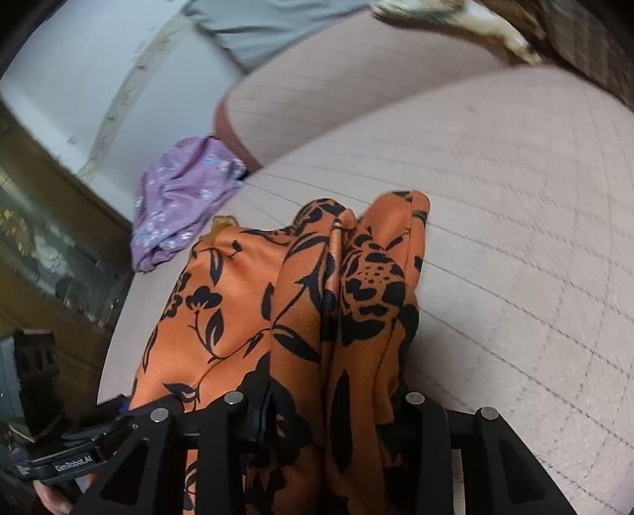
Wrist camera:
Which is nearer to us in this shot, the spot at <531, 213> or the spot at <483, 165>? Answer: spot at <531, 213>
How far back from the lens is the spot at <103, 317>? I need it in cm. Answer: 84.0
How far is the spot at <284, 97> beyond the spot at <376, 157> as seen from the camera? I need it in cm. Answer: 15.7
Depth estimate for the spot at <362, 74>, please. I need it in cm. Answer: 40.4
